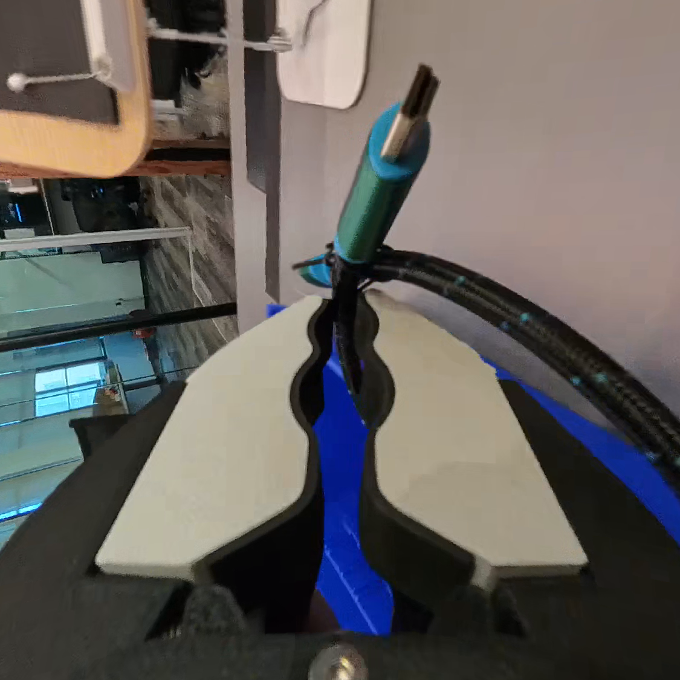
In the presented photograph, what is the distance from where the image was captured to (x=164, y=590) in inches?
2.39

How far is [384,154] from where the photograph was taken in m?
0.080

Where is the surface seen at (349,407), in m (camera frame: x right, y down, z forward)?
(0.009, 0.055, 0.405)

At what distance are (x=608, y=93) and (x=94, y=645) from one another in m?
0.252

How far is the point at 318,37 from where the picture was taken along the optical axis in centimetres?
40.8

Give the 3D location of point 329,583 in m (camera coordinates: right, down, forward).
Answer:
(-0.007, 0.188, 0.380)

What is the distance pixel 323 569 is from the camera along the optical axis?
1.281ft

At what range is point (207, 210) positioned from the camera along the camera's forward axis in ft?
11.846

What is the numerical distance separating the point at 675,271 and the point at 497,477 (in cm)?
17.3

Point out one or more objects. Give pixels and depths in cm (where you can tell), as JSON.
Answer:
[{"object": "green plug", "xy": [381, 184], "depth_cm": 8.4}, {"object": "grey table", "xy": [674, 8], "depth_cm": 18.0}, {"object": "braided HDMI cable", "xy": [642, 441]}]

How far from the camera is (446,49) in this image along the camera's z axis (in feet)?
0.936

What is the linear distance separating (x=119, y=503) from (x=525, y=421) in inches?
2.62

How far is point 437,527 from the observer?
0.221ft

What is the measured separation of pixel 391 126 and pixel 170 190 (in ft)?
16.866

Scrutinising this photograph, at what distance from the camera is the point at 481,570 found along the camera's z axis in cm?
6.3
